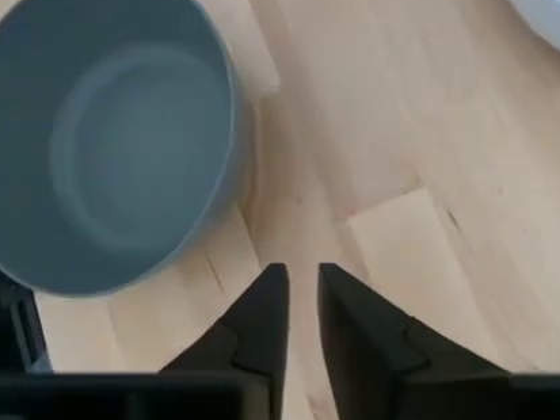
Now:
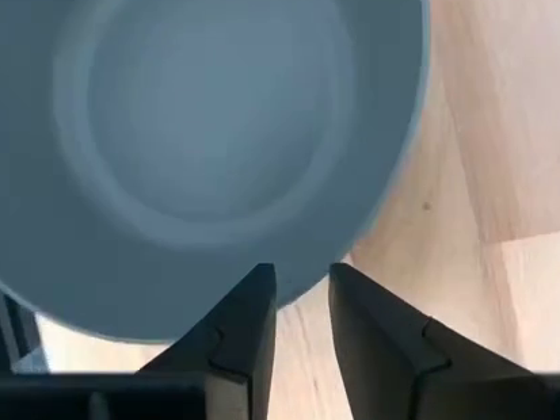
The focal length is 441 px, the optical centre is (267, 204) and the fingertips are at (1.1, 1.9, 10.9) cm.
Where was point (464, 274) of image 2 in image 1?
[329, 244]
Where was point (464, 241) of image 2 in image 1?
[325, 221]
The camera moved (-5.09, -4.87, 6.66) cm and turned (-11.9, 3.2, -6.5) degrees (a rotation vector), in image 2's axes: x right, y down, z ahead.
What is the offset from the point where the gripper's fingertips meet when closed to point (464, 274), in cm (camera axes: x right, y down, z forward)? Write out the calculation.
Same point in image 1: (329, 244)
Lens distortion: small
With the camera's turn undone = (329, 244) rotated by (11.9, -3.2, 6.5) degrees = (304, 158)
Shift in x = 304 − 464 = -160 px
Pixels from centre = 304 − 267 = 37 px
Depth = (focal length × move right − pixels from centre × move ahead) / shift = (441 × (-5.09) − 37 × 6.66) / (-160) = (-2244.69 − 246.42) / (-160) = -2491.11 / (-160) = 15.6 cm
Right of the camera = (x − centre x) × depth / focal length = (464 − 267) × 15.6 / 441 = 7.0 cm
Down from the camera = (y − centre y) × depth / focal length = (274 − 204) × 15.6 / 441 = 2.5 cm
Offset = (right, down, depth) − fingertips = (7.0, 2.5, 15.6) − (1.1, 1.9, 10.9) = (5.9, 0.6, 4.7) cm
Between the fingers? no
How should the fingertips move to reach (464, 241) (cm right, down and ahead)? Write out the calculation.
Same point in image 1: (325, 221)
Lens distortion: small
With the camera's turn undone = (325, 221) rotated by (11.9, -3.2, 6.5) degrees = (304, 134)
Shift in x = 304 − 464 = -160 px
Pixels from centre = 304 − 267 = 37 px
Depth = (focal length × move right − pixels from centre × move ahead) / shift = (441 × (-5.09) − 37 × 6.66) / (-160) = (-2244.69 − 246.42) / (-160) = -2491.11 / (-160) = 15.6 cm
Right of the camera = (x − centre x) × depth / focal length = (464 − 267) × 15.6 / 441 = 7.0 cm
Down from the camera = (y − centre y) × depth / focal length = (241 − 204) × 15.6 / 441 = 1.3 cm
Offset = (right, down, depth) − fingertips = (7.0, 1.3, 15.6) − (1.1, 1.9, 10.9) = (5.9, -0.6, 4.7) cm
Between the fingers? no
